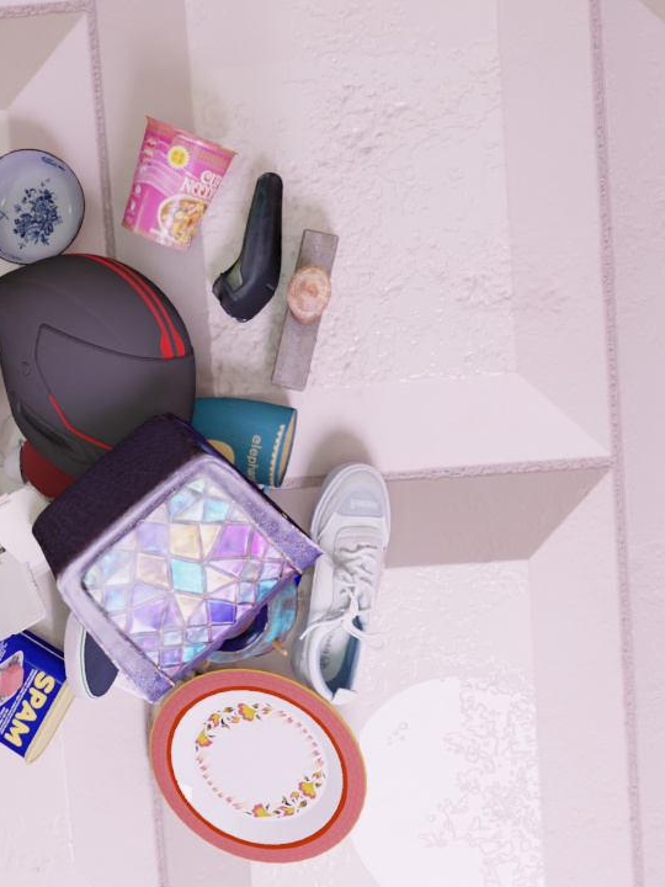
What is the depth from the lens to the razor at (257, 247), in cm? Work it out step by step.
Edge pixels: (282, 181), (226, 314)
Physical size across the view ≈ 14.4 cm
Size in the image = √((282 - 226)² + (314 - 181)²) = 144 px
Focal length ≈ 1130 px
Distance = focal length × physical size / size in the image = 1130 × 14.4 / 144 = 113.0 cm
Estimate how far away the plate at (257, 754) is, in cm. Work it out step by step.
Edge pixels: (151, 765), (365, 765)
Physical size across the view ≈ 22.0 cm
Size in the image = 365 - 151 = 214 px
Distance = focal length × physical size / size in the image = 1130 × 22.0 / 214 = 116.2 cm
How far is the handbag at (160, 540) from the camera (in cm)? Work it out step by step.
Edge pixels: (95, 642), (263, 492)
Physical size across the view ≈ 20.2 cm
Size in the image = √((263 - 95)² + (642 - 492)²) = 225 px
Distance = focal length × physical size / size in the image = 1130 × 20.2 / 225 = 101.4 cm
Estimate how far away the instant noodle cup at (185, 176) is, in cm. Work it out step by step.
Edge pixels: (192, 134), (147, 239)
Physical size across the view ≈ 11.2 cm
Size in the image = √((192 - 147)² + (239 - 134)²) = 114 px
Distance = focal length × physical size / size in the image = 1130 × 11.2 / 114 = 111.0 cm
